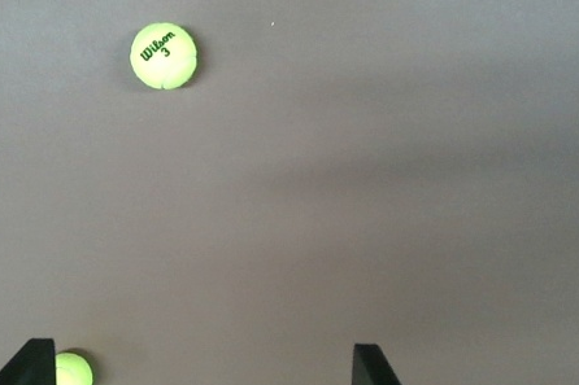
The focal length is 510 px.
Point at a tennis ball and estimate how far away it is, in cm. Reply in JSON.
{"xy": [164, 53], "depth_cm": 50.2}
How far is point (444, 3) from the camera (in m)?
0.551
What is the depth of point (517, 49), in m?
0.565
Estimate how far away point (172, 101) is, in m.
0.574
